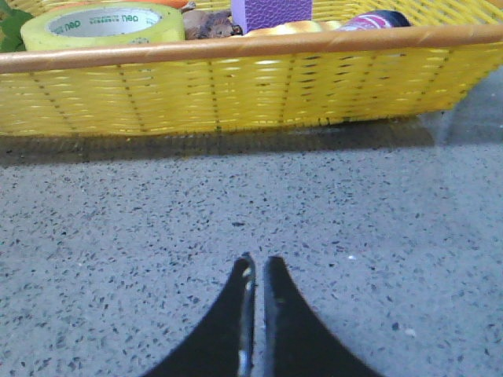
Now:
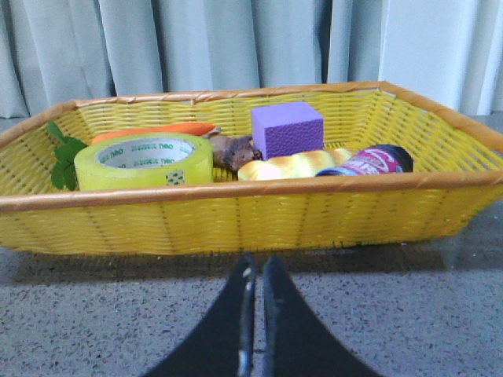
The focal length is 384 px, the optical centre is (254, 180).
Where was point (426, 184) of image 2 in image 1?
[428, 41]
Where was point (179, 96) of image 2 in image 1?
out of view
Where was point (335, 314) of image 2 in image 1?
[318, 189]
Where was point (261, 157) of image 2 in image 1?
[241, 33]
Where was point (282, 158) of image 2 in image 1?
[264, 30]
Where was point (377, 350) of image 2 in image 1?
[361, 220]
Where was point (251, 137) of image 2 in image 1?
[230, 13]
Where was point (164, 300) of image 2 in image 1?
[135, 179]
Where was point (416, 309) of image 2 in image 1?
[404, 182]
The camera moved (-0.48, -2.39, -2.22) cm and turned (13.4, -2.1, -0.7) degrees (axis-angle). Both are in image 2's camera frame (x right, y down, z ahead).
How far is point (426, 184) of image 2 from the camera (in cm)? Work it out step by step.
Same point in image 1: (428, 41)
Lens distortion: small
With the camera's turn undone = (428, 41) rotated by (-13.4, 2.1, 0.7) degrees = (436, 137)
Parallax in y = 137 - 184 = -47 px
Pixels from centre = 137 - 180 = -43 px
Depth = (focal length * move down - pixels from centre * move ahead) / parallax = (384 * (-2.39) - (-43) * (-2.22)) / (-47) = (-917.76 - 95.46) / (-47) = -1013.22 / (-47) = 21.6 cm
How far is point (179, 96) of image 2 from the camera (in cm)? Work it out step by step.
Same point in image 1: out of view, so can't triangulate
Depth ~ 47.5 cm
